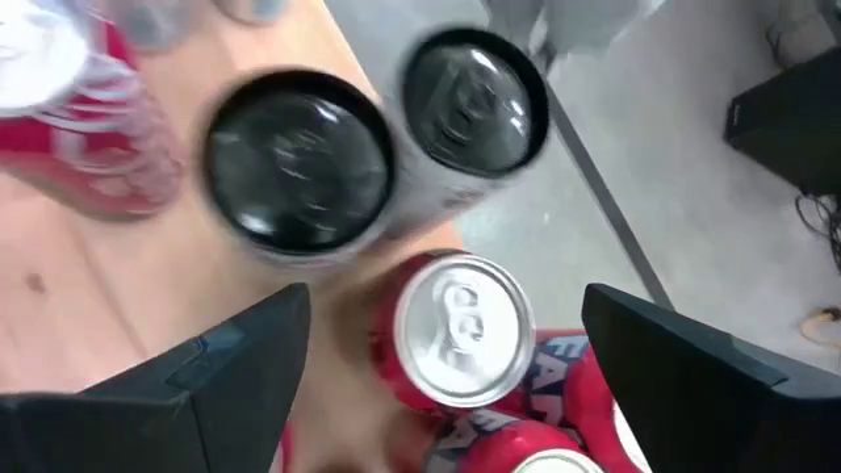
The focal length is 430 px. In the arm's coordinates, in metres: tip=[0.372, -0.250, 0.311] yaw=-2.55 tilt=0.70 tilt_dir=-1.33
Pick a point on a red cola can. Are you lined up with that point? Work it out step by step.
Red cola can: pixel (463, 330)
Going straight down, the gripper lands at: (410, 321)
Gap right in the picture ≈ 0.020 m
Gap up in the picture ≈ -0.003 m
Picture right, in the arm's axes = (cos(yaw), sin(yaw)) = (cos(-2.55), sin(-2.55)) = (-0.830, -0.558)
Picture up, in the arm's axes = (-sin(yaw), cos(yaw)) = (0.558, -0.830)
Move = gap right × picture right + gap up × picture up = 0.020 × (-0.830, -0.558) + (-0.003) × (0.558, -0.830) = (-0.018, -0.009) m
New position = tip + move = (0.372, -0.250) + (-0.018, -0.009) = (0.354, -0.259) m
Distance to move = √((-0.018)² + (-0.009)²) = 0.02012 m
Lined up (within 0.02 m)? 0.02012 ≥ 0.02, so no
